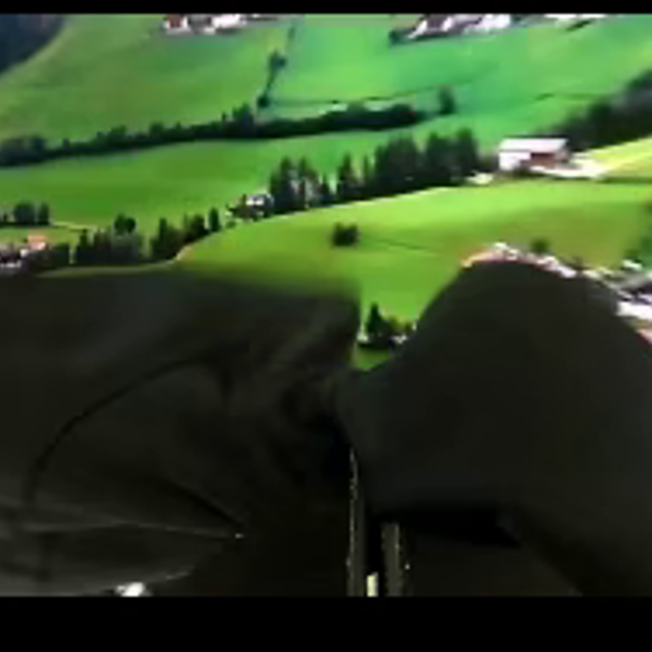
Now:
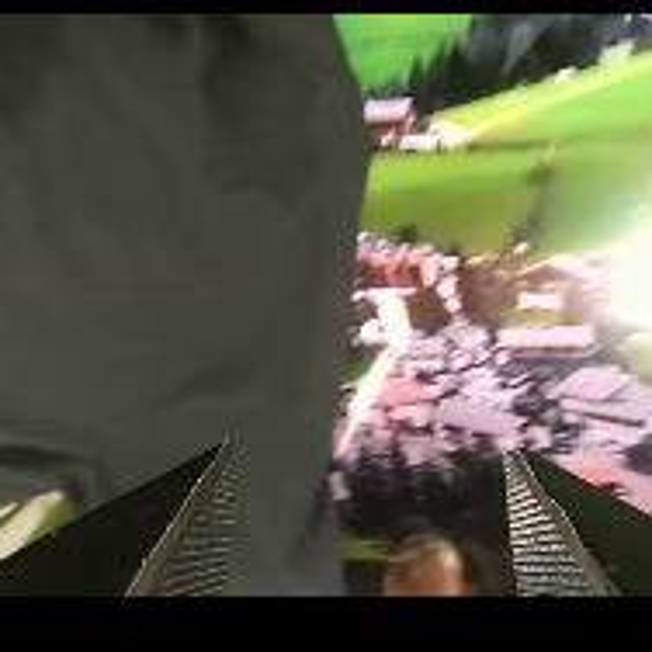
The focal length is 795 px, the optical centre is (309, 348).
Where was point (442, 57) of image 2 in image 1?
[598, 118]
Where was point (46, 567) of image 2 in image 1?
on the gripper
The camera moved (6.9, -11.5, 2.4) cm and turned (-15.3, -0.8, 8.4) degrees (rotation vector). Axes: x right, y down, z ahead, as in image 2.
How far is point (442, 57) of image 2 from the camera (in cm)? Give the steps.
In image 1: (598, 118)
Lens distortion: small
With the camera's turn undone = (598, 118) rotated by (15.3, 0.8, -8.4) degrees = (592, -189)
Disparity in y = -189 - 57 = -246 px
Pixels from centre = -189 - 348 = -537 px
Depth = (focal length * move down - pixels from centre * move ahead) / disparity = (795 * (-11.5) - (-537) * 2.4) / (-246) = (-9142.5 - (-1288.8)) / (-246) = -7853.7 / (-246) = 31.9 cm
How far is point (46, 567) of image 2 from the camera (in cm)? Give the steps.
In image 1: it moves with the camera, so can't triangulate
Estimated depth: about 10.6 cm
